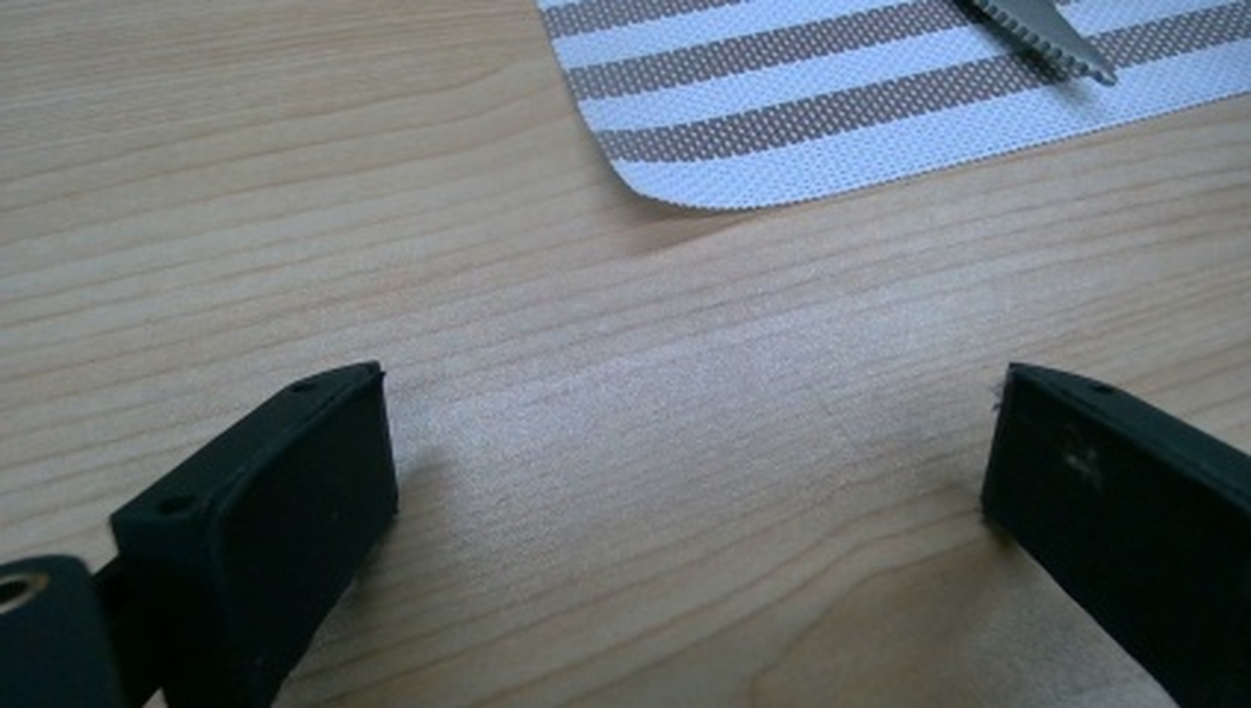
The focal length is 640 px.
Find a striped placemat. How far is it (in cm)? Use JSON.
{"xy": [762, 101], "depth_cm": 13.5}
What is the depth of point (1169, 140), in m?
0.133
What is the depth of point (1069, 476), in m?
0.074
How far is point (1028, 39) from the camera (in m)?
0.139
